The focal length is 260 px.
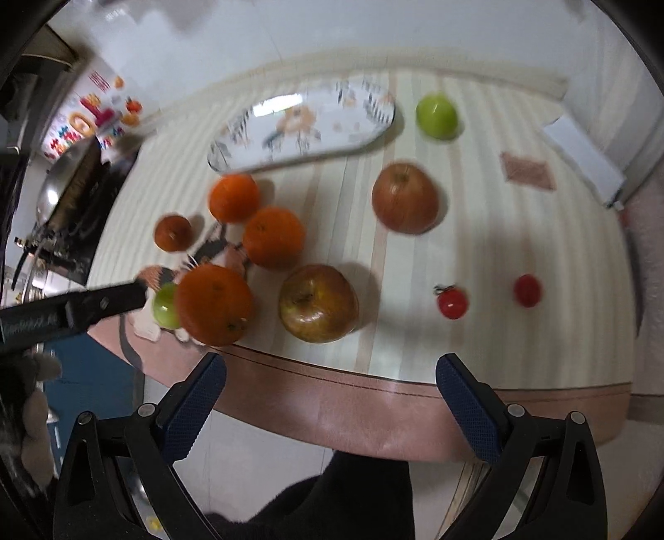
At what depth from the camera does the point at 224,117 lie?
0.400 meters

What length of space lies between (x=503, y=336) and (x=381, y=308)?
0.121 m

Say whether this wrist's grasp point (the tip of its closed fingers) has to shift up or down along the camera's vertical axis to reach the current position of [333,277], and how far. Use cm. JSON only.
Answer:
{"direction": "up", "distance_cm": 4.0}

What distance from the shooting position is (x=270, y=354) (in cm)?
24.6

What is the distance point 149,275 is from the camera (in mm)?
330

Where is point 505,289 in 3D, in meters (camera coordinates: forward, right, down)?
(0.202, 0.166, 0.007)

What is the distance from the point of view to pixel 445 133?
0.233 meters

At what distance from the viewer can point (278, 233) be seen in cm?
23.2

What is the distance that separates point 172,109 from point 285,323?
637mm

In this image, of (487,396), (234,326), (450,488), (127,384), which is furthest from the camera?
(127,384)

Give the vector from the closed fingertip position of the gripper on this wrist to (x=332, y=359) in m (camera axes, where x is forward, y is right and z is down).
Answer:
(0.100, 0.001, 0.034)

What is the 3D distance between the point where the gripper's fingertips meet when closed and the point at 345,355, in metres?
0.102

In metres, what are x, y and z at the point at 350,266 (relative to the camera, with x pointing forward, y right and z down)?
(0.248, 0.020, -0.016)

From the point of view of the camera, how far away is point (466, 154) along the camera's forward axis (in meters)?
0.249

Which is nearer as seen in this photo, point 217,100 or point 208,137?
point 208,137

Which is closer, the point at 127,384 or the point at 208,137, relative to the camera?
the point at 208,137

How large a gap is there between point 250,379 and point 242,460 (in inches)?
41.95

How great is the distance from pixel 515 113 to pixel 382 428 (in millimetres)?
451

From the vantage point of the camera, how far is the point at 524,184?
0.721ft

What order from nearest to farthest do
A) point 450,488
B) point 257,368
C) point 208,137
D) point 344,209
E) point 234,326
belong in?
point 234,326, point 257,368, point 344,209, point 208,137, point 450,488

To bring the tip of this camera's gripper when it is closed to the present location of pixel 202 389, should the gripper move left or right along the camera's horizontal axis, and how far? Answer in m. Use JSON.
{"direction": "left", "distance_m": 0.053}

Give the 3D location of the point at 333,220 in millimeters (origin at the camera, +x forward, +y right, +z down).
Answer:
(268, 3, -65)

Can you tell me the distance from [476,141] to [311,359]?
323 millimetres

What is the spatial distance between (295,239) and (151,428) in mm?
207

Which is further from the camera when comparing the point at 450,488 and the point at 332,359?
the point at 450,488

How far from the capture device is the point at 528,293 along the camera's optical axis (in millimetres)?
181

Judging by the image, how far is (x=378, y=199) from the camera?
0.653ft
